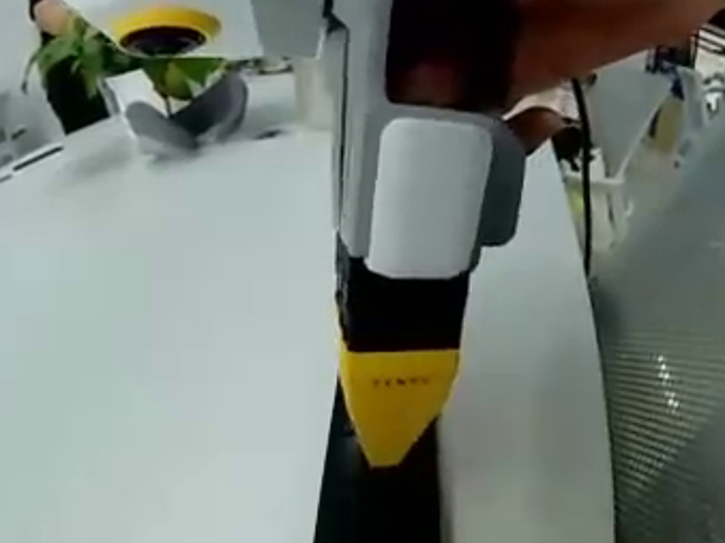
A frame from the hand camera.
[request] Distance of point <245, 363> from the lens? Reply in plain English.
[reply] Roughly 20.1 centimetres from the viewpoint.
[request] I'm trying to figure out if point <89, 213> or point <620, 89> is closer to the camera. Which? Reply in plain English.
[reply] Going with point <89, 213>.
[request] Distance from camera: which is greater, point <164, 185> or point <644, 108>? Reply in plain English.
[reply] Point <644, 108>, by depth.
